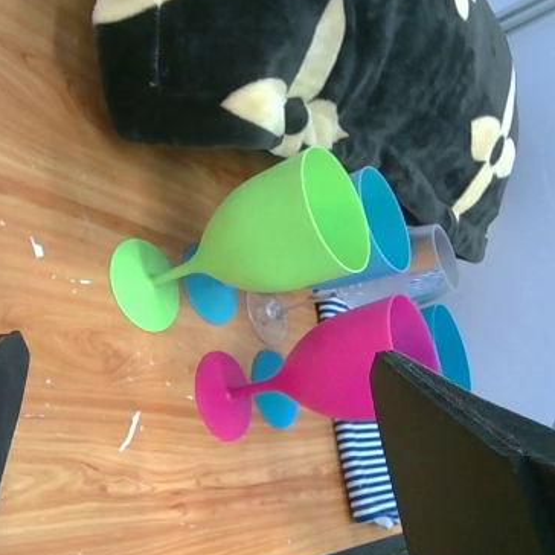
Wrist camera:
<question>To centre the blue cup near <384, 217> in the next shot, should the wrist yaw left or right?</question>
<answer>right</answer>
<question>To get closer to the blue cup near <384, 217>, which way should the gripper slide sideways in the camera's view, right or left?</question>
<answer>right</answer>
